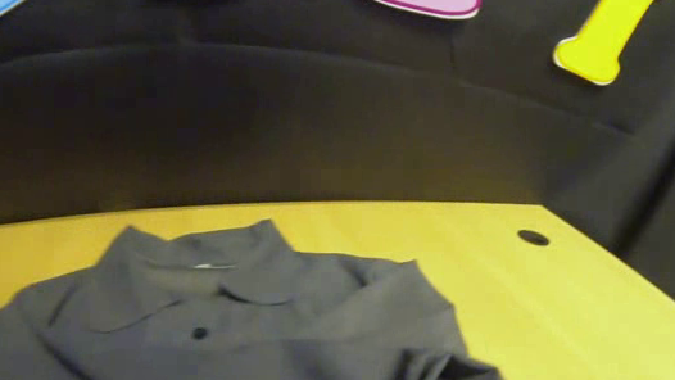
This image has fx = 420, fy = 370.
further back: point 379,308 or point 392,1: point 392,1
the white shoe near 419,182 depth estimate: no white shoe in this image
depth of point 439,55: 47.3cm
